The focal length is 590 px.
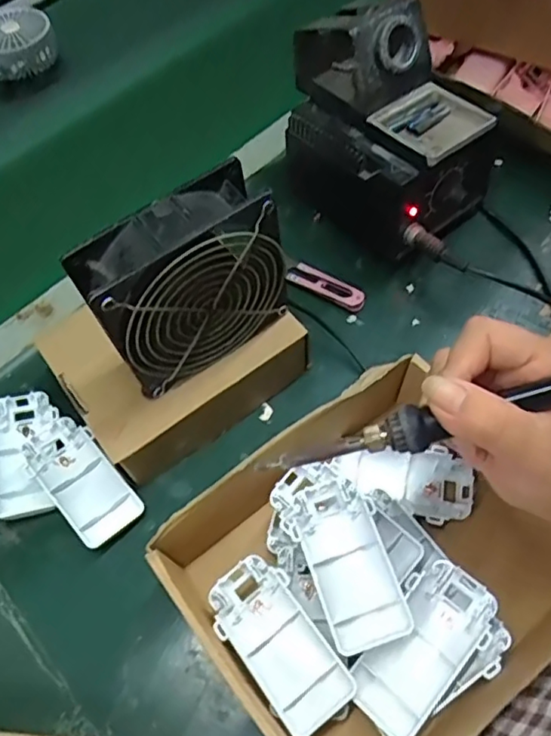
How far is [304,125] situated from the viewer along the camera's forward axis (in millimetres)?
509

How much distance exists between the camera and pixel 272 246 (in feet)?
1.179

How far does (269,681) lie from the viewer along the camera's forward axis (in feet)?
1.098

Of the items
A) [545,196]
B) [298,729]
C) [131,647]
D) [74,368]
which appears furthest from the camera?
[545,196]

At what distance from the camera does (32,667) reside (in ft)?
1.219

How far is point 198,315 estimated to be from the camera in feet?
1.205

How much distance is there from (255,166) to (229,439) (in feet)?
0.983

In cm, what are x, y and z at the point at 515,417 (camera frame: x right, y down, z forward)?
(10.4, 2.1, 25.5)

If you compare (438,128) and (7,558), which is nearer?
(7,558)

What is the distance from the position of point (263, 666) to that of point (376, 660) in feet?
0.220

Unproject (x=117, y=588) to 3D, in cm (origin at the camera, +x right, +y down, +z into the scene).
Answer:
(-10.5, 14.6, 39.1)

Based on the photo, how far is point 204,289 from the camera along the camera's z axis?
1.165ft

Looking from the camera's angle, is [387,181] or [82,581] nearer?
[82,581]

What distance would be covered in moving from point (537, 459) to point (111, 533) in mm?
276

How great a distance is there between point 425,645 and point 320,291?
0.281 metres

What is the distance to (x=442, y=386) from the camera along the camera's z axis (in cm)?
26.3

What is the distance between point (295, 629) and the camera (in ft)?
1.147

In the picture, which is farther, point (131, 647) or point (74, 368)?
point (74, 368)

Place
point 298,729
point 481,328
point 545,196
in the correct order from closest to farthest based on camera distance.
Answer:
point 481,328 → point 298,729 → point 545,196

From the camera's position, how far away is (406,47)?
1.485 ft

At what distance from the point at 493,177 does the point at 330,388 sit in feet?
0.890

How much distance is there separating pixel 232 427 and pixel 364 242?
20.7 centimetres

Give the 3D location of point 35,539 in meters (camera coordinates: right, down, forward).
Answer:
(-0.168, 0.120, 0.412)
